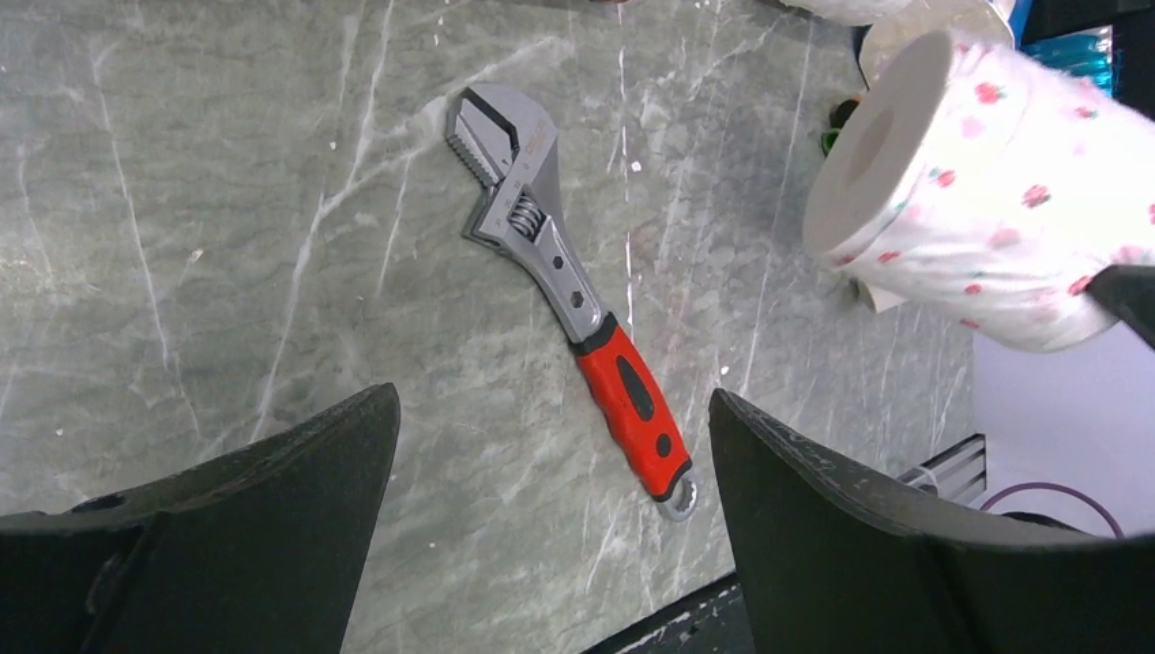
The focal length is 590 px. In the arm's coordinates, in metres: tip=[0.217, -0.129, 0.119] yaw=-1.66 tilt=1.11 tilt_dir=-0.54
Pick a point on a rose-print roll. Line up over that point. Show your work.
Rose-print roll: at (979, 203)
Spot straight below the gripper: (375, 383)
Gap right in the picture ~ 0.173 m
Gap up in the picture ~ 0.074 m
Picture right, in the arm's axes = (cos(yaw), sin(yaw)) = (cos(-1.66), sin(-1.66)) = (-0.089, -0.996)
Picture up, in the arm's axes = (-sin(yaw), cos(yaw)) = (0.996, -0.089)
Move = gap right * picture right + gap up * picture up = 0.173 * (-0.089, -0.996) + 0.074 * (0.996, -0.089) = (0.058, -0.179) m
Goal = tip + move = (0.217, -0.129) + (0.058, -0.179) = (0.275, -0.308) m
Length of the move = sqrt(0.058**2 + (-0.179)**2) = 0.188 m
Lined up before the move (within 0.02 m)? 0.188 >= 0.02, so no
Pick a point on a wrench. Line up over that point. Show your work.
Wrench: at (499, 128)
Spot straight below the gripper: (375, 383)
Gap right in the picture ~ 0.043 m
Gap up in the picture ~ 0.108 m
Picture right, in the arm's axes = (cos(yaw), sin(yaw)) = (cos(-1.66), sin(-1.66)) = (-0.089, -0.996)
Picture up, in the arm's axes = (-sin(yaw), cos(yaw)) = (0.996, -0.089)
Move = gap right * picture right + gap up * picture up = 0.043 * (-0.089, -0.996) + 0.108 * (0.996, -0.089) = (0.104, -0.052) m
Goal = tip + move = (0.217, -0.129) + (0.104, -0.052) = (0.321, -0.181) m
Length of the move = sqrt(0.104**2 + (-0.052)**2) = 0.116 m
Lined up before the move (within 0.02 m)? 0.116 >= 0.02, so no
